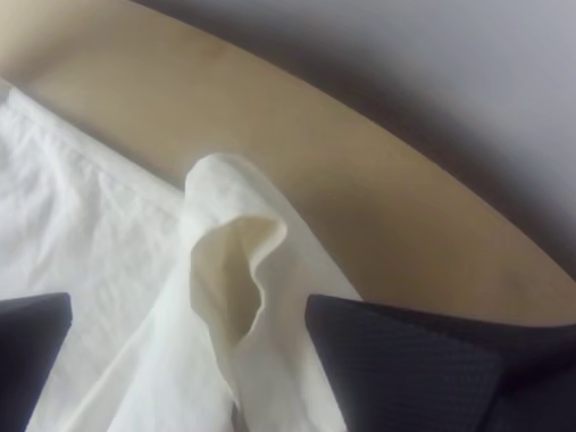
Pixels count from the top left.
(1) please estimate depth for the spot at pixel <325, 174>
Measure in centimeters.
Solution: 26.4 cm
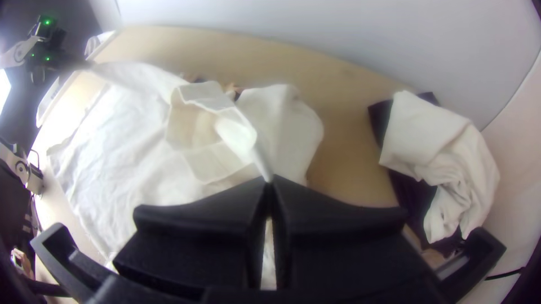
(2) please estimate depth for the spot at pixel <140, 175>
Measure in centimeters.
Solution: 25.7 cm
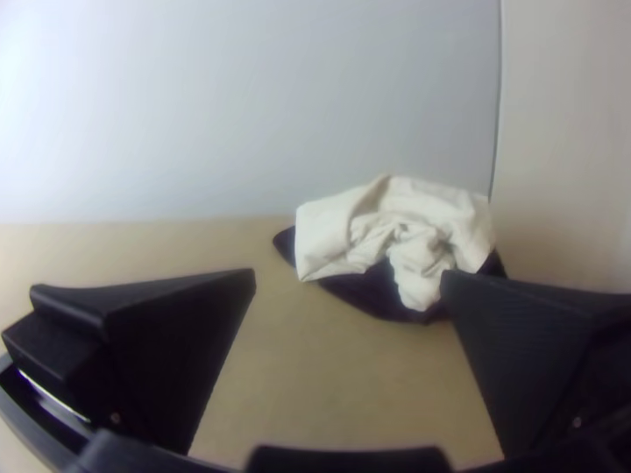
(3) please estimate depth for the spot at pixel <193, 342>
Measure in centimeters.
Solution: 7.2 cm
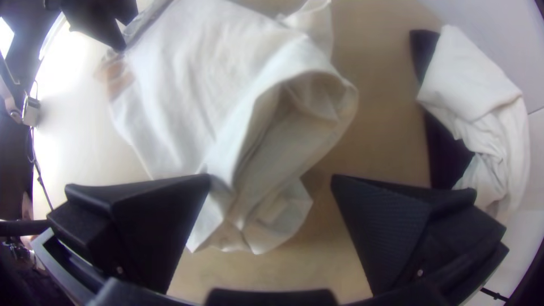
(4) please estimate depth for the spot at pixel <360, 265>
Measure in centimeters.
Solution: 16.0 cm
